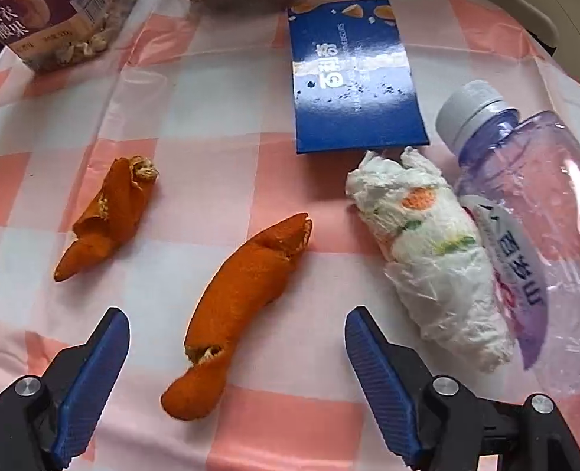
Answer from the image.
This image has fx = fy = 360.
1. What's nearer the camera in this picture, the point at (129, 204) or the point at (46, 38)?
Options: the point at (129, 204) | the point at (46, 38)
the point at (129, 204)
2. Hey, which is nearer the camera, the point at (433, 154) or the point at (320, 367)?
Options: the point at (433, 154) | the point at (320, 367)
the point at (320, 367)
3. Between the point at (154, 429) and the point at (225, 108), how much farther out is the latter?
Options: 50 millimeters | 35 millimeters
50 millimeters
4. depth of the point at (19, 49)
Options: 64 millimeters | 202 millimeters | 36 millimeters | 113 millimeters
202 millimeters
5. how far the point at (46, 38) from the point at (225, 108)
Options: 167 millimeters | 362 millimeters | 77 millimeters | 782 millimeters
167 millimeters
